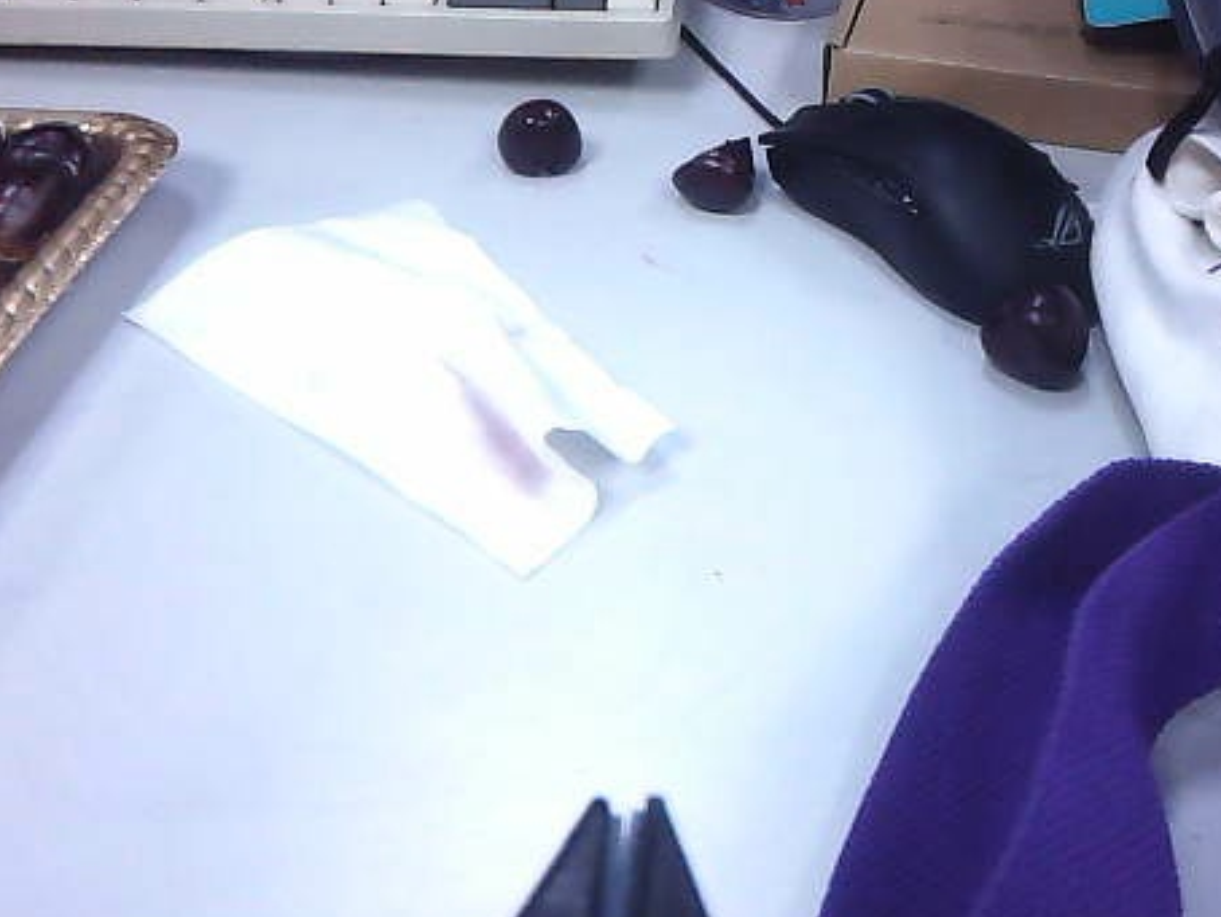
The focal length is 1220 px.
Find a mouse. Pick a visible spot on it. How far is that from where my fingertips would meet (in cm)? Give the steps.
Where the fingertips would meet: at (624, 821), depth ≈ 9.6 cm
Mouse: at (966, 208), depth ≈ 36.4 cm
Forward = object depth − fingertip depth = 36.4 − 9.6 = 26.8 cm
Right of the fingertips ≈ 7.7 cm
Down from the fingertips ≈ -7.8 cm
Straight-line distance = √(forward² + right² + down²) = √(26.8² + 7.7² + (-7.8)²) = 29.0 cm
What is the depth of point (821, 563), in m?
0.288
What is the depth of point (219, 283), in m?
0.360
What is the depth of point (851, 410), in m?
0.332
